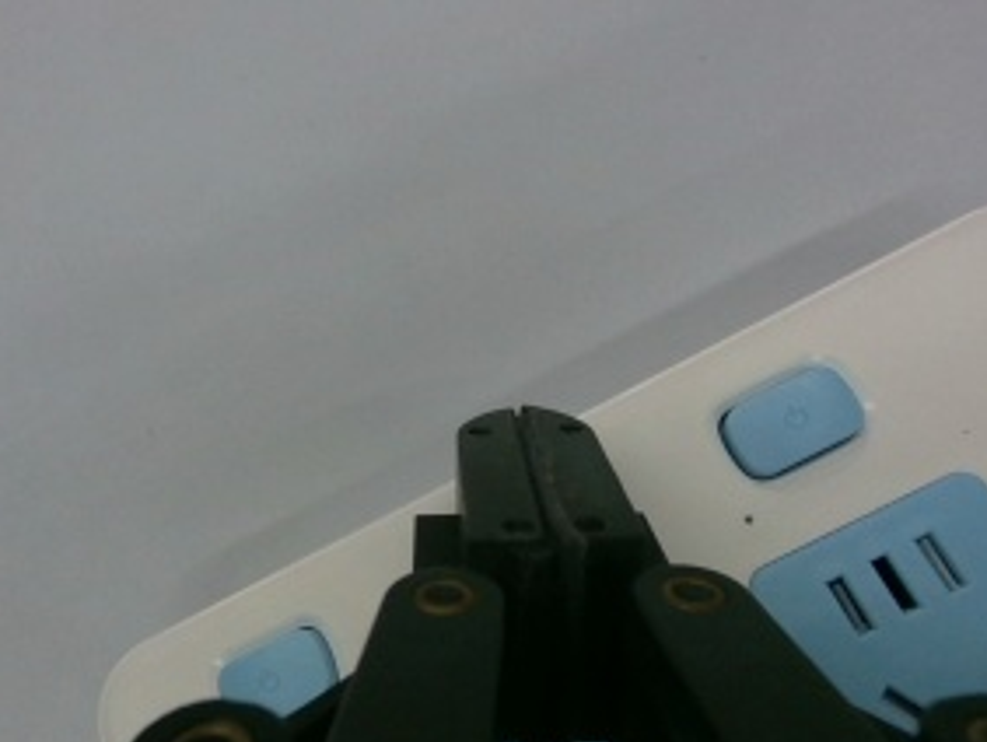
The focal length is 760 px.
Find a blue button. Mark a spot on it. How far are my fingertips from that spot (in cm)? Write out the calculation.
Where the fingertips would meet: pixel (523, 471), depth: about 11.4 cm
Blue button: pixel (799, 414), depth: about 10.6 cm
Forward = object depth - fingertip depth = 10.6 - 11.4 = -0.8 cm
Right of the fingertips: about 3.8 cm
Down from the fingertips: about -0.8 cm
Distance = sqrt(forward^2 + right^2 + down^2) = sqrt((-0.8)^2 + 3.8^2 + (-0.8)^2) = 4.0 cm
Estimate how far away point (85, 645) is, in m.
0.155
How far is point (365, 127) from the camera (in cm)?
17.4
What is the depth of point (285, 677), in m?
0.112
